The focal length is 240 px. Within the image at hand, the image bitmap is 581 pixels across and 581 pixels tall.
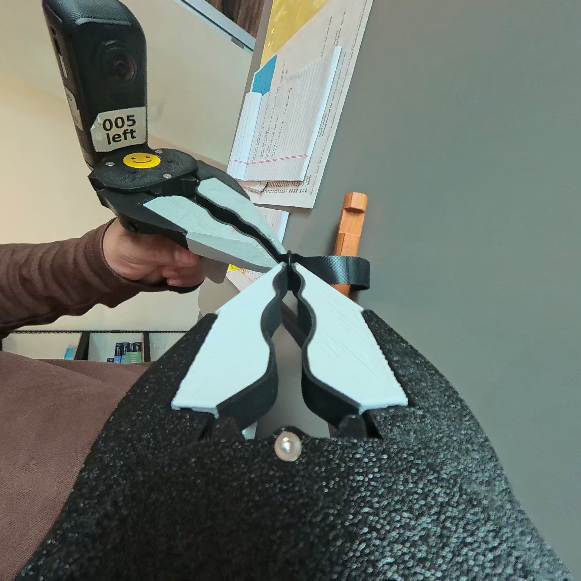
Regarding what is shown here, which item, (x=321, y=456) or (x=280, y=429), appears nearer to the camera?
(x=321, y=456)

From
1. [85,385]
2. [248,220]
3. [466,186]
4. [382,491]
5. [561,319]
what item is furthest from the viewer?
[85,385]

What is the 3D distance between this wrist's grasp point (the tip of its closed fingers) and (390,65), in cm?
18.2

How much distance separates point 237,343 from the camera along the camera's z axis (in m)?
0.08

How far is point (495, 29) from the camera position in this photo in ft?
0.44

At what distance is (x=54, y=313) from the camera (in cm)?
28.8

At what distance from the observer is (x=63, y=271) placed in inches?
9.58

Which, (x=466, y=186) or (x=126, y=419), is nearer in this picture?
(x=126, y=419)

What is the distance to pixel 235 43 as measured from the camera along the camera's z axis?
6.689 ft

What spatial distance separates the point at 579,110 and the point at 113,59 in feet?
0.78

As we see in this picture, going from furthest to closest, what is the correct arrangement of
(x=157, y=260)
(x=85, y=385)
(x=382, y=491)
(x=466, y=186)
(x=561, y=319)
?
(x=85, y=385) → (x=157, y=260) → (x=466, y=186) → (x=561, y=319) → (x=382, y=491)

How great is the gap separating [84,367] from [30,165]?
248.2cm

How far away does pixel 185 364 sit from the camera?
7.5cm

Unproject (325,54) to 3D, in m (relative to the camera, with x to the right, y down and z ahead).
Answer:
(0.037, -0.253, 0.262)

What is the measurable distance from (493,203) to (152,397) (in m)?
0.17

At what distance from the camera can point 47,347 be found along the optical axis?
7.677ft

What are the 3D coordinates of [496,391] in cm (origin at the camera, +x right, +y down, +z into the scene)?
(9.9, 4.8, 11.7)

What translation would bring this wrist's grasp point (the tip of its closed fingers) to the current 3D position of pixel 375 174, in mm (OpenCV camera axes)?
(67, -77, 38)

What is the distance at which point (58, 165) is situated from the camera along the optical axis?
188.0 centimetres

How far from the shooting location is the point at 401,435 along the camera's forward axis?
2.26 inches

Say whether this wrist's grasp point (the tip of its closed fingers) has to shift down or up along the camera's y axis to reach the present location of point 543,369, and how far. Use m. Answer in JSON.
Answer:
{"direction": "down", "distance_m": 0.048}

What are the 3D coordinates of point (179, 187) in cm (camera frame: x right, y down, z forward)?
(-8.7, -8.1, 19.2)

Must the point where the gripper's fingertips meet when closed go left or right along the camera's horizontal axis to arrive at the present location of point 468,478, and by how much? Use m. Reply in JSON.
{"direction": "right", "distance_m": 0.037}

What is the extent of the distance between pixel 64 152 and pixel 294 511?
274.7 centimetres

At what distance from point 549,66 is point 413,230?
8.9 cm

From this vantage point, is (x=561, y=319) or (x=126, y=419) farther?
(x=561, y=319)

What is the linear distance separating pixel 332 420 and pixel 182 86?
262.6 cm
